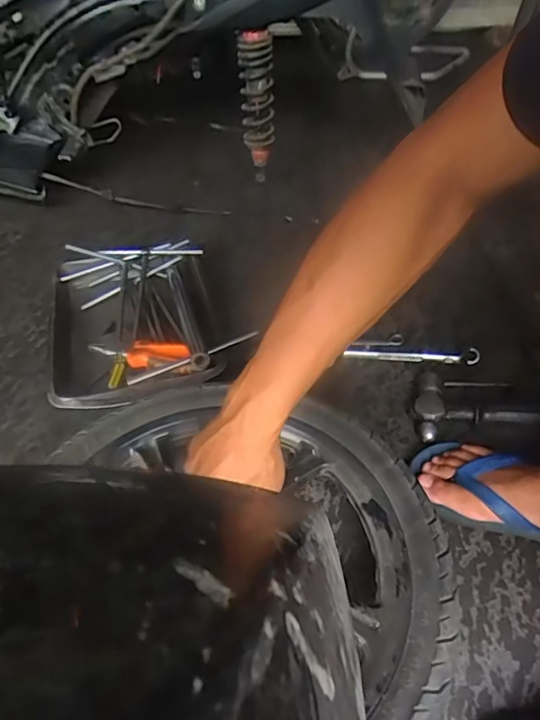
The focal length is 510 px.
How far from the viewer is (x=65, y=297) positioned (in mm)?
863

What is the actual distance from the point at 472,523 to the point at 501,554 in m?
0.042

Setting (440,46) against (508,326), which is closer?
(508,326)

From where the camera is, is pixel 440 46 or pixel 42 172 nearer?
pixel 42 172

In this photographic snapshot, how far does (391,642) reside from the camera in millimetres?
433

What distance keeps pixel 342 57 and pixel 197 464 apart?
4.955ft

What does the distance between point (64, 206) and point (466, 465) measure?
3.058ft

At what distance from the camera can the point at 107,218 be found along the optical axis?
1043 millimetres

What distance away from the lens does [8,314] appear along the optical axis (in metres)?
0.868

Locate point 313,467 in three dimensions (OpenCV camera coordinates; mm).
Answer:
(48, 121, 566)

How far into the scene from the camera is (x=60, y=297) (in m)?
0.859

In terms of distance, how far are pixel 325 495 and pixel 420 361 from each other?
259 mm

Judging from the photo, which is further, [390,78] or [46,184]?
[390,78]

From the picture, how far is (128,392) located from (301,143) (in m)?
0.988

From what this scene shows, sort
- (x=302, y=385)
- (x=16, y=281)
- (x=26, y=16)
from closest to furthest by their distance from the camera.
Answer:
(x=302, y=385) < (x=16, y=281) < (x=26, y=16)

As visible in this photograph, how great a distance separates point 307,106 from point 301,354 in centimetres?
131.0

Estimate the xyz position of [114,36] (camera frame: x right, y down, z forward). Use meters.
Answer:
(-0.263, -0.547, 0.881)

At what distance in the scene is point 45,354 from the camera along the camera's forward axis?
79.3 cm

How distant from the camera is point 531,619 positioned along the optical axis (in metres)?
0.507

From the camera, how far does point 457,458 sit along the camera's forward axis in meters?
0.606

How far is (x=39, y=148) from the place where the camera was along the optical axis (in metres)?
0.976

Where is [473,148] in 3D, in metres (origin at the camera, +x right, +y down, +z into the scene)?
(0.127, -0.131, 0.321)

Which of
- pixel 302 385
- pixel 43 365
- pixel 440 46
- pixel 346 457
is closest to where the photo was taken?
pixel 302 385
